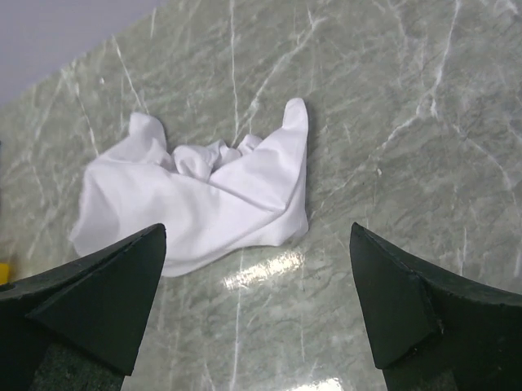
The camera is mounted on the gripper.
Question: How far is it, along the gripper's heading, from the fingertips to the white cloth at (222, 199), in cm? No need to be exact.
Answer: ~15 cm

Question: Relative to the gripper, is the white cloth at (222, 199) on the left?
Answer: yes

